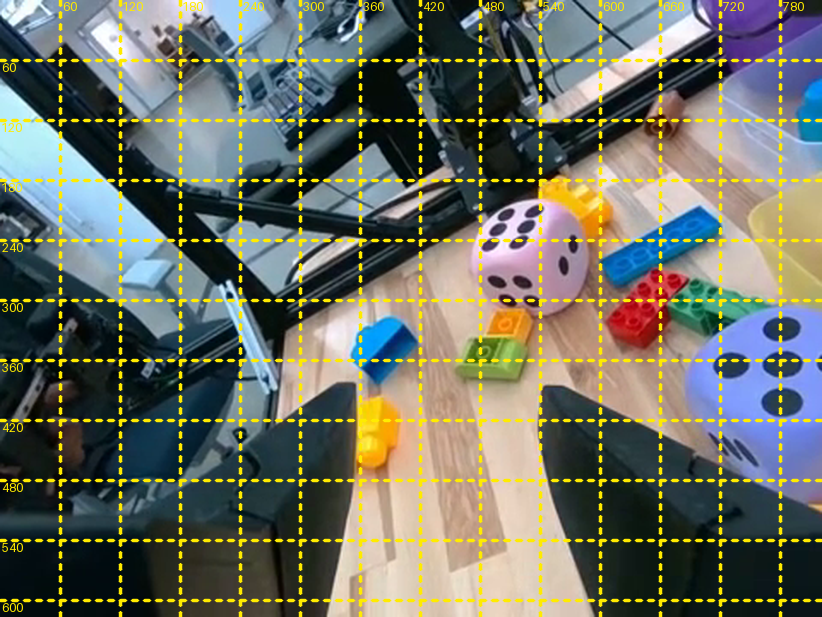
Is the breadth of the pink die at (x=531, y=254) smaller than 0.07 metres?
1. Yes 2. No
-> 2
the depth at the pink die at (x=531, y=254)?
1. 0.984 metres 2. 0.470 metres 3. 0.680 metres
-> 2
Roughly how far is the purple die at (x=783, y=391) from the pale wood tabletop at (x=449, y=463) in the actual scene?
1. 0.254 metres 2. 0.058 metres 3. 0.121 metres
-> 1
